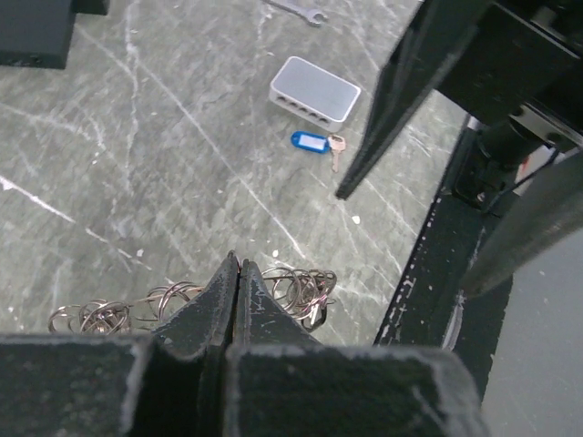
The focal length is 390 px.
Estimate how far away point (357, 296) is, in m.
0.422
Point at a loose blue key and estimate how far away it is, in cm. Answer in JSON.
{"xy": [311, 142], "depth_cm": 48.8}
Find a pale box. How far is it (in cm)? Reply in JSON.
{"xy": [315, 90], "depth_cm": 50.0}
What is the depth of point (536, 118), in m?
0.178
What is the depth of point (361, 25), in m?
0.596
